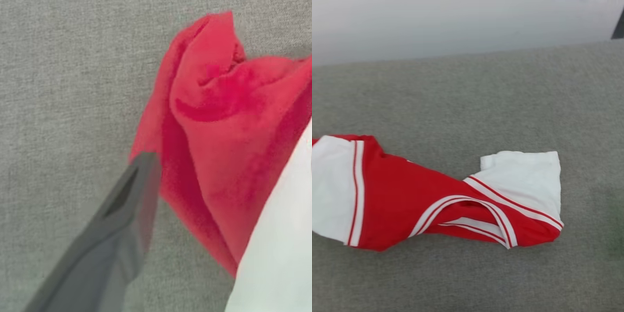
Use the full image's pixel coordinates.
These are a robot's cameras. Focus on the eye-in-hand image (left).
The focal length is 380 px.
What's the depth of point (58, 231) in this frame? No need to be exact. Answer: 21 cm.
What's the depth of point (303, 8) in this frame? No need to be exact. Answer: 19 cm.
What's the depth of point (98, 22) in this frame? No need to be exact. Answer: 22 cm.
